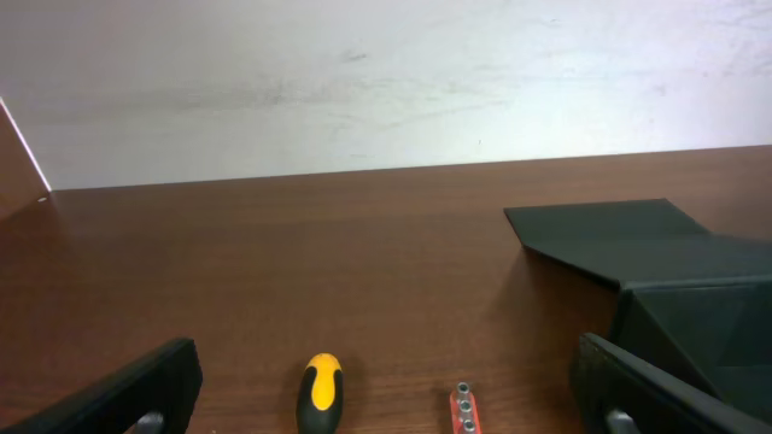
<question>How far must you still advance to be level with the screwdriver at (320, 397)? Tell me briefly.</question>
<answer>9.9 cm ahead.</answer>
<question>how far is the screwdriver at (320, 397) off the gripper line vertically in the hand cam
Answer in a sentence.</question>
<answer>Moving 13.6 cm down aligns it.</answer>
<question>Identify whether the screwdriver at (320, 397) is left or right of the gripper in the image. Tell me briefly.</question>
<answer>Left, that's it.</answer>
